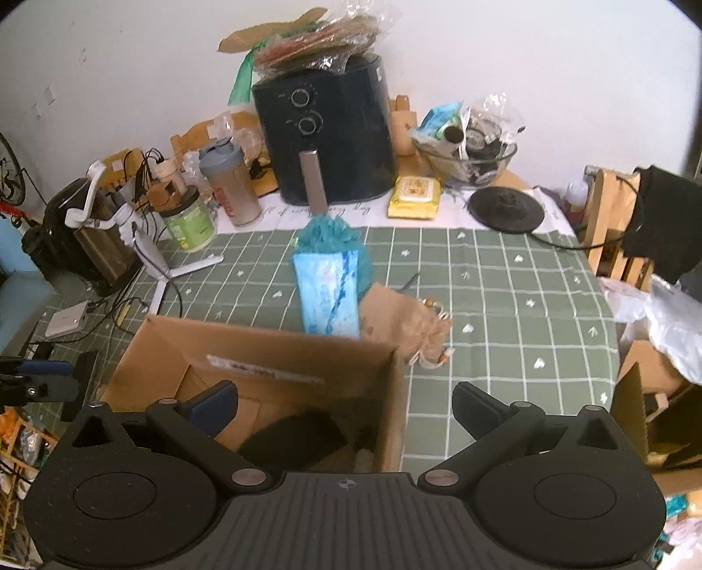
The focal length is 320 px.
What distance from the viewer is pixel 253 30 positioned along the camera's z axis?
39.3 cm

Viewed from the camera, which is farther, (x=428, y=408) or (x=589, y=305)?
(x=589, y=305)

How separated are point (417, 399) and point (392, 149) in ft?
1.604

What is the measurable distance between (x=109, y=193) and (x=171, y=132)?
1.614 feet

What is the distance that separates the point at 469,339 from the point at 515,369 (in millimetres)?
73

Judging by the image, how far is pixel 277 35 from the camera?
36.1 cm

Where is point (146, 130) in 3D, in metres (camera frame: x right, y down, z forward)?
(-0.763, -0.672, 0.958)

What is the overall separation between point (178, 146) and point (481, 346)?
1098 millimetres

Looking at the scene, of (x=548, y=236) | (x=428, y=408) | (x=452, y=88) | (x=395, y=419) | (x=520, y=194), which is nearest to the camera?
(x=395, y=419)

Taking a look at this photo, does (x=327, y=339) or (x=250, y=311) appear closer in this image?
(x=327, y=339)

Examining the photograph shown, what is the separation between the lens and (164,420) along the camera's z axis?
73 millimetres

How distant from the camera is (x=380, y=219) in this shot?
0.599 meters

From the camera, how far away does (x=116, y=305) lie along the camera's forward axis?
0.583 meters

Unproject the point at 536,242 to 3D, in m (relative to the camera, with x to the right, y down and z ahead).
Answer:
(0.330, -0.110, 0.496)

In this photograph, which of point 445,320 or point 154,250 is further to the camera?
point 154,250

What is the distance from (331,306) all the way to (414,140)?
36.0 cm

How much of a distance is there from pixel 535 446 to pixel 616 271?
64.5 centimetres

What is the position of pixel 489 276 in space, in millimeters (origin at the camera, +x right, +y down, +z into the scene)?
(215, -43, 464)

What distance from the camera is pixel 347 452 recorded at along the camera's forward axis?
330 millimetres

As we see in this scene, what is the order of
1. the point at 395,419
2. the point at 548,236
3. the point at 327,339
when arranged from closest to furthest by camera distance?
the point at 395,419 < the point at 327,339 < the point at 548,236

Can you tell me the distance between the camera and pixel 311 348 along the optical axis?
0.257 m

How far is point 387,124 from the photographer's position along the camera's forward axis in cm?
56.0

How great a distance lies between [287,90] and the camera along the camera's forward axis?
0.466 m
